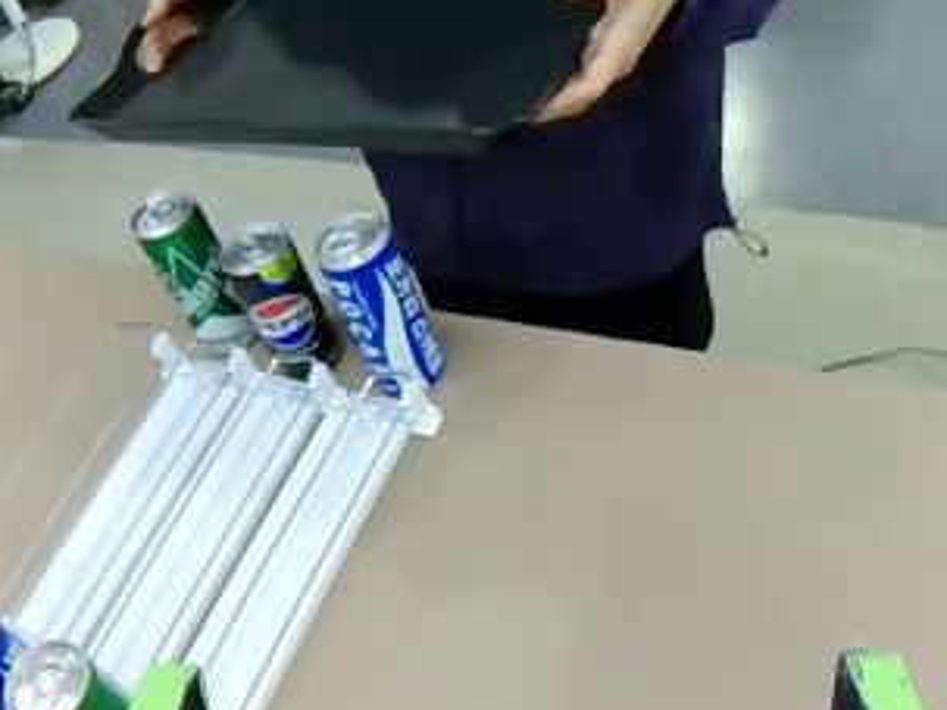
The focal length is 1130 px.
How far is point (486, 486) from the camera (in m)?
0.717
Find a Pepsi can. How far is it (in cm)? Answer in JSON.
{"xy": [267, 273], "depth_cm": 73.8}
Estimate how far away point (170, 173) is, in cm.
259.9
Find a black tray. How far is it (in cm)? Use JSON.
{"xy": [376, 45], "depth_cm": 72.4}
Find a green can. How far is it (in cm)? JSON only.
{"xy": [167, 220], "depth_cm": 76.6}
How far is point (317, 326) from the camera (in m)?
0.787
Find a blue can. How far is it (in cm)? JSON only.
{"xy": [370, 279], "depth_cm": 70.4}
